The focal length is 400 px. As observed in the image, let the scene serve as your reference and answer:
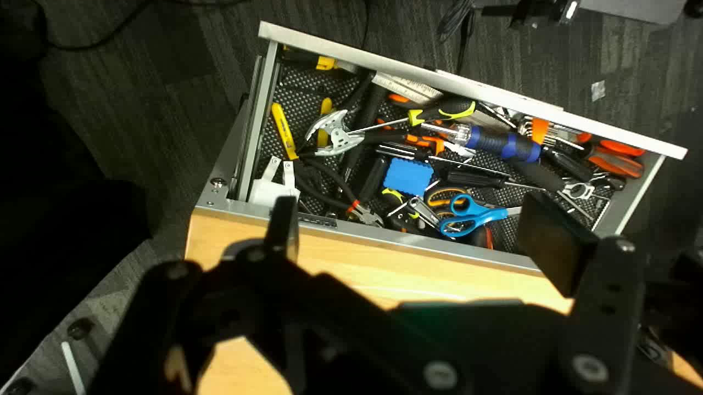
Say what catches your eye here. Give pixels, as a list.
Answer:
- blue block [408,177]

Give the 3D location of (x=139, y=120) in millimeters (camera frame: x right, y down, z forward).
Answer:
(-743, -272, 1396)

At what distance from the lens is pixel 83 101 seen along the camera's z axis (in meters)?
1.355

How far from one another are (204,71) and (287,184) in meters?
0.944

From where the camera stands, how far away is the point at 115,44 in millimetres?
1311

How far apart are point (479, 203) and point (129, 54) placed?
1.237 m

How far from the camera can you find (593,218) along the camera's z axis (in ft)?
2.418

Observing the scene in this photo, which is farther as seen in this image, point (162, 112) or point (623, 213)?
point (162, 112)

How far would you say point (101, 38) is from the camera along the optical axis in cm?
130.0

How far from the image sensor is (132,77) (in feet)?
4.425

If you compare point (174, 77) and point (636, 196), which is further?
point (174, 77)

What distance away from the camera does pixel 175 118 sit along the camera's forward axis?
140.8 cm

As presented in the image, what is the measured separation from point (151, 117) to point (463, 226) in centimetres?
117.4

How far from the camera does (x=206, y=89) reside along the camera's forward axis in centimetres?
138.7

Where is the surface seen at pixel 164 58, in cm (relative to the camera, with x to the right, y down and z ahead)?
(-62.9, -46.9, 134.0)

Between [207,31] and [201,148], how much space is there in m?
0.397

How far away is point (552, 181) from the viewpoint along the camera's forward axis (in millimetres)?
676
